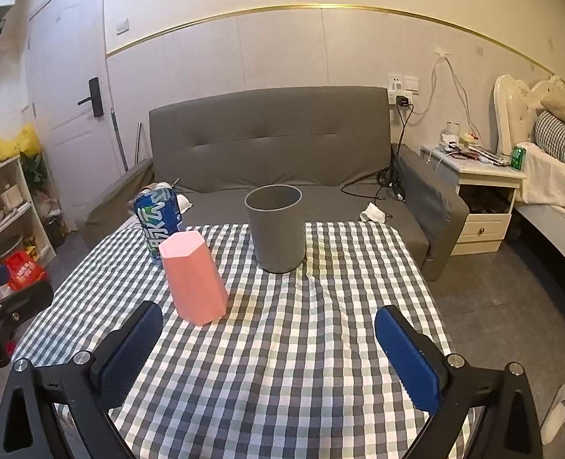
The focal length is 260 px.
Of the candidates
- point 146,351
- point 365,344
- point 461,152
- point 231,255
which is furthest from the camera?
point 461,152

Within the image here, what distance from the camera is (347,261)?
0.351 meters

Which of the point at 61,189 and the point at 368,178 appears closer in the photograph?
the point at 368,178

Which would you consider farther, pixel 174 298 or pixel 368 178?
pixel 368 178

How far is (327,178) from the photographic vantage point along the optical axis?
111.0 cm

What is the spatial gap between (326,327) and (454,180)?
3.216 ft

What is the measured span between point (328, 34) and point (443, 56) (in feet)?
1.987

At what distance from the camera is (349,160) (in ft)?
3.520

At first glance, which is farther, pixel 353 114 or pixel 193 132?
pixel 193 132

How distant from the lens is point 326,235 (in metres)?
0.408

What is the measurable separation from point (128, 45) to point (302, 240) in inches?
57.15

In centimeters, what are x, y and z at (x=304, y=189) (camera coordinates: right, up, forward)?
(9.6, 17.3, 109.0)

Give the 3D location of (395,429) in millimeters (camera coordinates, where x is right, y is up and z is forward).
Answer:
(98, -167, 150)

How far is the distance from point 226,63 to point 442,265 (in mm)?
1249

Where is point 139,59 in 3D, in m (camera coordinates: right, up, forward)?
(-0.747, 0.911, 0.971)

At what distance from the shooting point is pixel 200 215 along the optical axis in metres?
0.965

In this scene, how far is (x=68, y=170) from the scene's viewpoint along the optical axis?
132.5cm

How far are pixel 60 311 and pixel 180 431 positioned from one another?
28.4cm

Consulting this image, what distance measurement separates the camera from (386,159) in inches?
41.46

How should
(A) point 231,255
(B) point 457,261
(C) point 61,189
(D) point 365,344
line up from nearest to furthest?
(D) point 365,344
(A) point 231,255
(B) point 457,261
(C) point 61,189

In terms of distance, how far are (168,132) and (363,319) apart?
1195mm

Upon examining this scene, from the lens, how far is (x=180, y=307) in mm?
263

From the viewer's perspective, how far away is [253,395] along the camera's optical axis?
0.631 feet
